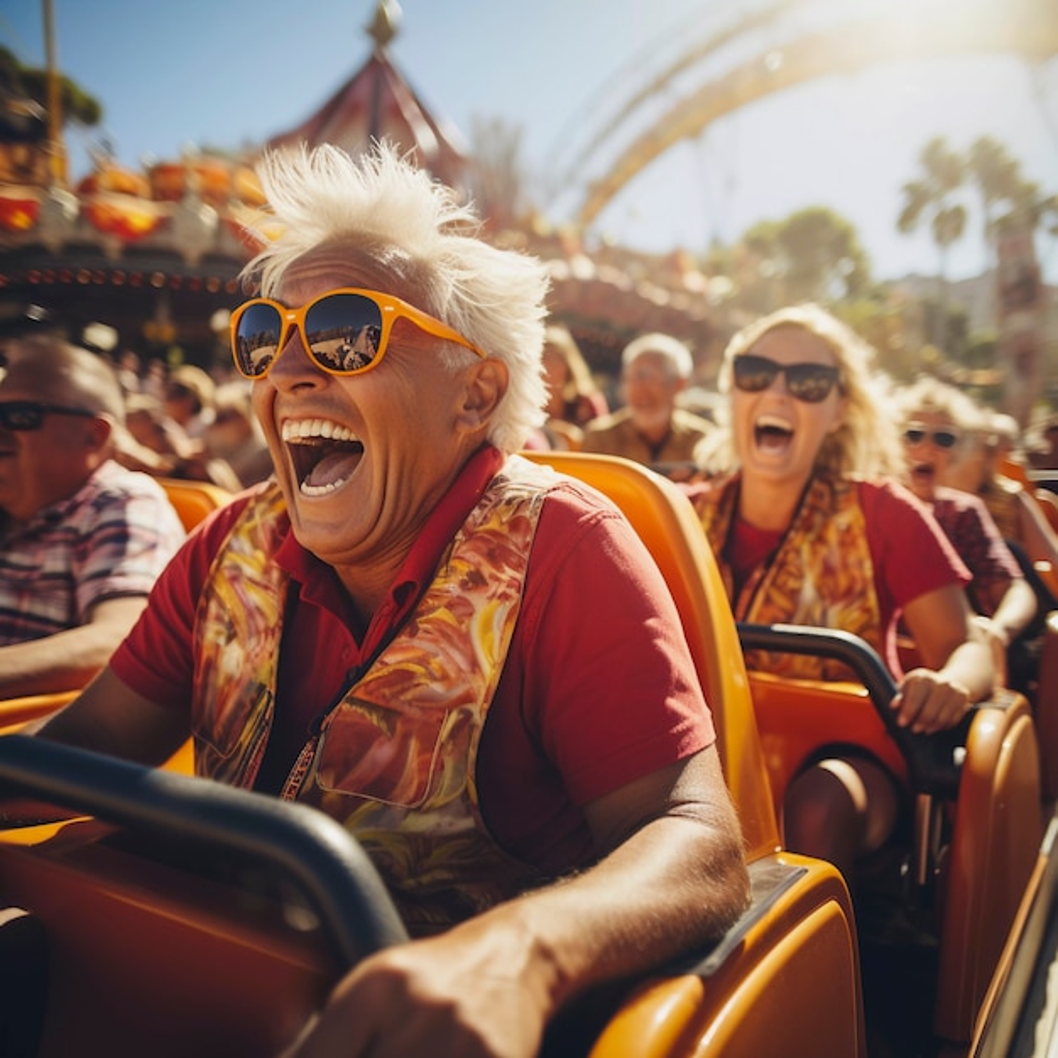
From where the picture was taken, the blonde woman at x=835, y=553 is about 1622 millimeters away.
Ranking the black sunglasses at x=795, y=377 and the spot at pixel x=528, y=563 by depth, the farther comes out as the black sunglasses at x=795, y=377.
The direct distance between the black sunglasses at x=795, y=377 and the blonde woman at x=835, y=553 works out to 239 millimeters.
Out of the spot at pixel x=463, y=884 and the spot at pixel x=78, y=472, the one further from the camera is the spot at pixel x=78, y=472.
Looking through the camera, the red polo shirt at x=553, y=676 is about 1065 millimeters away.
